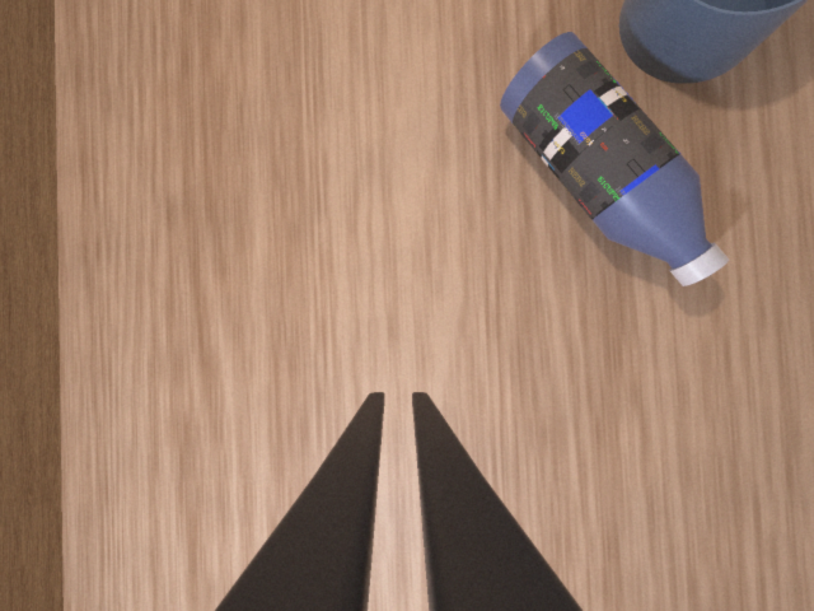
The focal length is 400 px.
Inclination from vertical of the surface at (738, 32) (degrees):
1
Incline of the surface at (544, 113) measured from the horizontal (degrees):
45
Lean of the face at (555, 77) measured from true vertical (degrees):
77
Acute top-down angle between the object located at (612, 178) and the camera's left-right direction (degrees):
54
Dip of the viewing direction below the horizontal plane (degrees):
80
